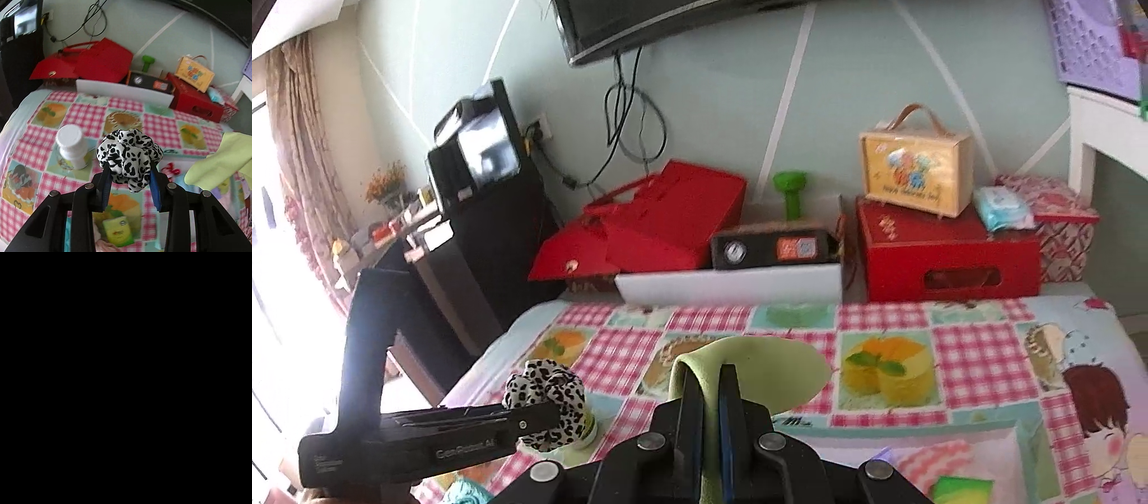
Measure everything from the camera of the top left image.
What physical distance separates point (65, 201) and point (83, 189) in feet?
0.058

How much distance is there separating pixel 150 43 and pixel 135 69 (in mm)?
200

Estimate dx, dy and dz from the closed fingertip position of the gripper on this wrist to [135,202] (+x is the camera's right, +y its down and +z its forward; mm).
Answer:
(17, 123, 92)

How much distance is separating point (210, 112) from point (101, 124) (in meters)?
0.567

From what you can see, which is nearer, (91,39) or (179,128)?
(179,128)

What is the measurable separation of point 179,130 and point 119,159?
1.116ft

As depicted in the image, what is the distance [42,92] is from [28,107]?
0.324ft

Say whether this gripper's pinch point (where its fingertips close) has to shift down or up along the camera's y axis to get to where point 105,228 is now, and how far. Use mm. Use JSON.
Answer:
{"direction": "down", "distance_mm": 148}

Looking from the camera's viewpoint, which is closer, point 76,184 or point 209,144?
point 76,184

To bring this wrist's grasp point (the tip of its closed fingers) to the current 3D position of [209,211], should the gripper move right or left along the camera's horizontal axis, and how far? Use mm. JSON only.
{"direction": "right", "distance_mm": 47}

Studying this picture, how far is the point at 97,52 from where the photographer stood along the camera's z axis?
0.433 m

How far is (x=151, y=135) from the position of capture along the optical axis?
35.1 cm

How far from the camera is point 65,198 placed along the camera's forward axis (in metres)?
0.066

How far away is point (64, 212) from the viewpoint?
2.29 inches

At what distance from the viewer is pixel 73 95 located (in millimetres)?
412

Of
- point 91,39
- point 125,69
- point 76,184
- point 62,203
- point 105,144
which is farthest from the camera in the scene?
point 91,39

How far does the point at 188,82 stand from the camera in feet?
1.904

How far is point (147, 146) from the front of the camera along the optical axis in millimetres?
124

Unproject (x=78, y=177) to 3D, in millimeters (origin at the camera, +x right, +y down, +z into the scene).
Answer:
(-111, 116, 239)

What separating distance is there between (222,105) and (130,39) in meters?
0.665

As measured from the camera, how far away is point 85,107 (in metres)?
0.381

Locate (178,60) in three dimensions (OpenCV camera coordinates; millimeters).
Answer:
(322, -411, 607)

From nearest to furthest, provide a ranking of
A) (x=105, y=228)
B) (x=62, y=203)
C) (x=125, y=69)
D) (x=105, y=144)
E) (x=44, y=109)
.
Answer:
(x=62, y=203), (x=105, y=144), (x=105, y=228), (x=44, y=109), (x=125, y=69)

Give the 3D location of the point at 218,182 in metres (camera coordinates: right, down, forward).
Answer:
(0.142, 0.085, 0.126)

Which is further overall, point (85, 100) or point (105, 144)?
point (85, 100)

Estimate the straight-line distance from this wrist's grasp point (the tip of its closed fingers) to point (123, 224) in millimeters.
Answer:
147

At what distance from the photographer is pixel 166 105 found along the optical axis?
0.489 m
